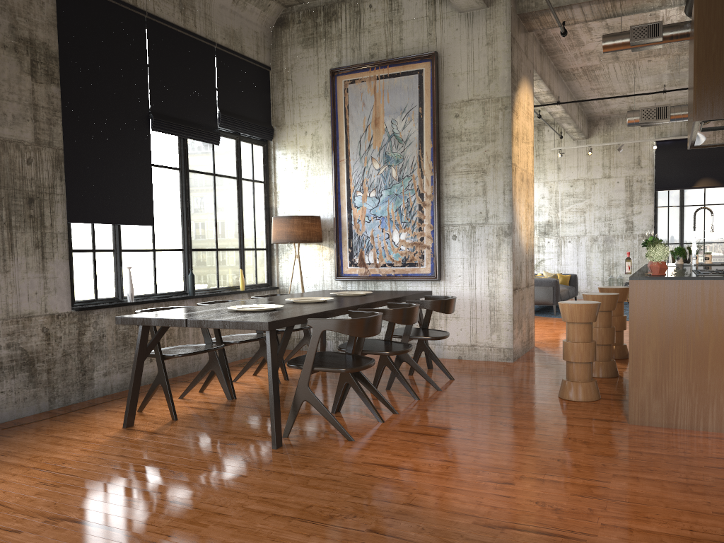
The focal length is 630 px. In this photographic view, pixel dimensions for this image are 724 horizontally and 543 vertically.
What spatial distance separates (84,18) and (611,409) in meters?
6.67

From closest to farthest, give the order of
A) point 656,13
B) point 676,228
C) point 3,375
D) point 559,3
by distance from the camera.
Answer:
point 3,375 < point 559,3 < point 656,13 < point 676,228

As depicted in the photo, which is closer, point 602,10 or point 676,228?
point 602,10

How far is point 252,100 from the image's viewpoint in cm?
932

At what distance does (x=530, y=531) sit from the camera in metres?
3.36

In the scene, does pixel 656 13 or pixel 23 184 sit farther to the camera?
pixel 656 13

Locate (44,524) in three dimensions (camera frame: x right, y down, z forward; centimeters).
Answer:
(-182, 133, 359)

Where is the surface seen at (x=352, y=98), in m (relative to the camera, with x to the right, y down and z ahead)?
(-0.14, -2.81, 9.11)

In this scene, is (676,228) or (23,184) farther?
(676,228)

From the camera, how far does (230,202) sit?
29.5 ft

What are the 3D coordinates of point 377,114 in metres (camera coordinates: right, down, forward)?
(0.22, -2.54, 8.96)

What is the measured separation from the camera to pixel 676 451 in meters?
4.62

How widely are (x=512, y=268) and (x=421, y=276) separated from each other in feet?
4.13

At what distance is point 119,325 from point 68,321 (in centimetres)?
66

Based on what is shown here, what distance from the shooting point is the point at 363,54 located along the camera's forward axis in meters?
9.05

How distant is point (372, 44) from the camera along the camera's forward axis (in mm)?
8987

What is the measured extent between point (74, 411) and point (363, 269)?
14.5ft

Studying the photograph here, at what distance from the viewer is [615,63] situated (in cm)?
1286

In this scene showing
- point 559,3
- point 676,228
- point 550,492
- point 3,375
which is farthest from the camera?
point 676,228

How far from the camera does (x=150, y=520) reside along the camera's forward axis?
3.61 m

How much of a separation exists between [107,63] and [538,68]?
25.0 ft

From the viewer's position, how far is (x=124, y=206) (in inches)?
282

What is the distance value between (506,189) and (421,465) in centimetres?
487
